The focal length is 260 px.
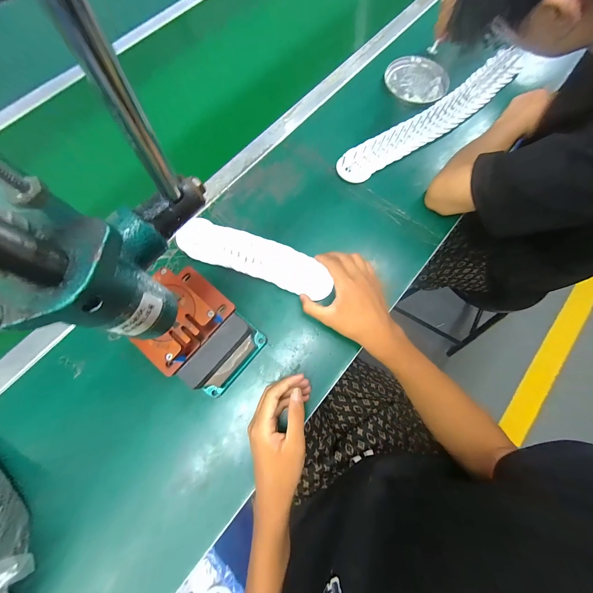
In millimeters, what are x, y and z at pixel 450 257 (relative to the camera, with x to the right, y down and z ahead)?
(370, -92, 613)

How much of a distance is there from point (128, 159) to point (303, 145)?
1.579 feet

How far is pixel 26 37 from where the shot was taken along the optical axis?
3.064 feet

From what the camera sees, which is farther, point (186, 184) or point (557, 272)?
point (557, 272)

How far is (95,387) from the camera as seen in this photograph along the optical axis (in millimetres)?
399

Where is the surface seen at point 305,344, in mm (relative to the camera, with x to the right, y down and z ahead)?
(14, 72, 381)

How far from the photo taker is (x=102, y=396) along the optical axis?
0.41 meters

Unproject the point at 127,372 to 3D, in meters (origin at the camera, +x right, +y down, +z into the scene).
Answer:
(-0.285, 0.128, 0.433)

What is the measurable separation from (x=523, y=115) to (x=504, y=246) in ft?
0.79

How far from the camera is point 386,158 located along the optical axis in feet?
1.51

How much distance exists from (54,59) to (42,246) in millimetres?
1523

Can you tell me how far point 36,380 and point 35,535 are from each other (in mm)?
185

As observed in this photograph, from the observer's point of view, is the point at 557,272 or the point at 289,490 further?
the point at 557,272

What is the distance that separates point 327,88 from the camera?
53.1 centimetres

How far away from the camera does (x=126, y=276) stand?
146 millimetres

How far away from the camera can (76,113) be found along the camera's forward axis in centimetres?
54.7

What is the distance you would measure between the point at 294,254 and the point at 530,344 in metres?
1.31

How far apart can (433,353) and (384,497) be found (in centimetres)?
93.8

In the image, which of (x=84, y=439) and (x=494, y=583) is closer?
(x=494, y=583)

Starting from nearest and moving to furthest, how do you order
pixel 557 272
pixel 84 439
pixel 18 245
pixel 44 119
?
pixel 18 245 → pixel 84 439 → pixel 44 119 → pixel 557 272

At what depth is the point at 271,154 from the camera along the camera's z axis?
0.48m

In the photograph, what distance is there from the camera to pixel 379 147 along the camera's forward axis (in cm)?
45.0

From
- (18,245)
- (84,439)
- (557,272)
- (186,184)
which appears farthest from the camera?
(557,272)
